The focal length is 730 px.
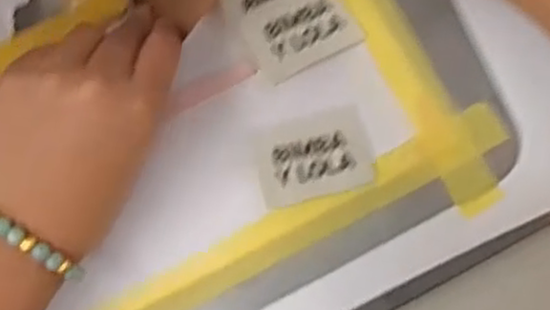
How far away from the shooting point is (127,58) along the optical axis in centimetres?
32.4

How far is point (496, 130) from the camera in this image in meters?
0.379

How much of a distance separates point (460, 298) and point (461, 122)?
9.0 centimetres

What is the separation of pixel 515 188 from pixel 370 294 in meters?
0.092

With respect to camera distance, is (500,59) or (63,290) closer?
(63,290)

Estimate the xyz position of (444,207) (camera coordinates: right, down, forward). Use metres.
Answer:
(0.086, 0.027, 0.373)

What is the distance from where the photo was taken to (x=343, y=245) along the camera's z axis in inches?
14.51

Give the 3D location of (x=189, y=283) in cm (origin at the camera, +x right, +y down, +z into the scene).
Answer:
(-4.2, 6.4, 35.9)

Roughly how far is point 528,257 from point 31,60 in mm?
262

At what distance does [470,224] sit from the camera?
1.223 ft

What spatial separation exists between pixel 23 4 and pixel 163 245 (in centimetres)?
15.6

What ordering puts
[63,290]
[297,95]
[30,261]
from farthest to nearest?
[297,95] → [63,290] → [30,261]

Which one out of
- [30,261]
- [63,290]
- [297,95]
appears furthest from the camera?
[297,95]

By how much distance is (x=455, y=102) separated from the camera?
15.11 inches

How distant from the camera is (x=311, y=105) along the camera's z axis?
38.0 cm

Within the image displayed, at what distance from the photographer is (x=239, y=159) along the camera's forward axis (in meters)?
0.370

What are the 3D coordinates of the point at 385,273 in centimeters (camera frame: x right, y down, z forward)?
(5.5, 5.9, 36.7)

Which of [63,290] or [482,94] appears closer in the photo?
[63,290]

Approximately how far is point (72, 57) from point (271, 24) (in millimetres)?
117

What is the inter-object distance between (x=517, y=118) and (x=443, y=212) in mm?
63

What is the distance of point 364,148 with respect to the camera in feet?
1.231

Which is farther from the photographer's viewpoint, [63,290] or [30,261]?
[63,290]

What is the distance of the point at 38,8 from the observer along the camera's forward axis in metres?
0.393
